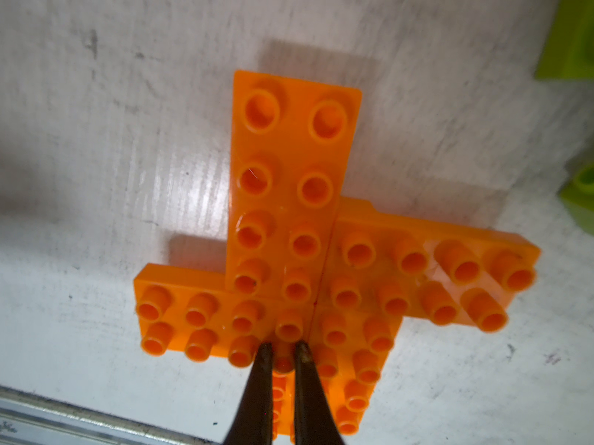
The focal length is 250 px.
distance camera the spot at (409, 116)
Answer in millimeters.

85 mm

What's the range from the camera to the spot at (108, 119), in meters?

0.081 m

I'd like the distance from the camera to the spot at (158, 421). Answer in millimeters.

145 mm

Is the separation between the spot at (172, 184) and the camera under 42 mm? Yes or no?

no

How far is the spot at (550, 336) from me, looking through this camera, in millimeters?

127 mm

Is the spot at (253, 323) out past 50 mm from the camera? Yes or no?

yes

